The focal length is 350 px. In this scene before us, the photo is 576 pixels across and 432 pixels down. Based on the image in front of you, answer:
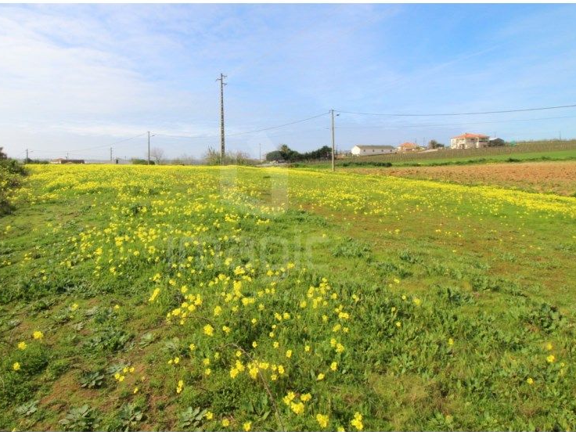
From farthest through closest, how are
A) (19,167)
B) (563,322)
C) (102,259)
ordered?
(19,167) > (102,259) > (563,322)

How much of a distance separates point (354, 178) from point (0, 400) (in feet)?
92.4

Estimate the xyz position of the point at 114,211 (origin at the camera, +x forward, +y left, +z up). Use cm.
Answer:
(947, 501, 12)

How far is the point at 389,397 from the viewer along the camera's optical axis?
321 centimetres

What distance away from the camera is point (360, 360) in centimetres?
370

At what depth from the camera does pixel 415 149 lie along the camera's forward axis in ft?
266

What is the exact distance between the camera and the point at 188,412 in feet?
9.59

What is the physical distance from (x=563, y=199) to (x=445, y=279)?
21332mm

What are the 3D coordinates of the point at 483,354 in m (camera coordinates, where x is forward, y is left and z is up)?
(3.96, -2.08, -1.51)

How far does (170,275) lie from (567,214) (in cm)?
1533

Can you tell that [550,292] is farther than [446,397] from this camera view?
Yes

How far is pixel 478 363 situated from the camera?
150 inches

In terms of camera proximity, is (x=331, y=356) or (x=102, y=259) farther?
(x=102, y=259)

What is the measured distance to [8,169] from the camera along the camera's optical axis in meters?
21.6

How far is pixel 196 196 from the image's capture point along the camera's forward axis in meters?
12.7

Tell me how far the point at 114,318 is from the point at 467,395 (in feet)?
13.4

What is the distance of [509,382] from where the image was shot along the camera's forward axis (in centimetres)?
357

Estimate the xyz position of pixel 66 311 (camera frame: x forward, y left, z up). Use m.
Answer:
(4.51, 3.10, -1.34)

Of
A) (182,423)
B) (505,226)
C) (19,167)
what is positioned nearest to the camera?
(182,423)

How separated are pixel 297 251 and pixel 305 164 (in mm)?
46048

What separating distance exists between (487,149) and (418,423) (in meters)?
74.3

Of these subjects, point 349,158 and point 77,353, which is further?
point 349,158

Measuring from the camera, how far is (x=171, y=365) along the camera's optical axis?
353 centimetres
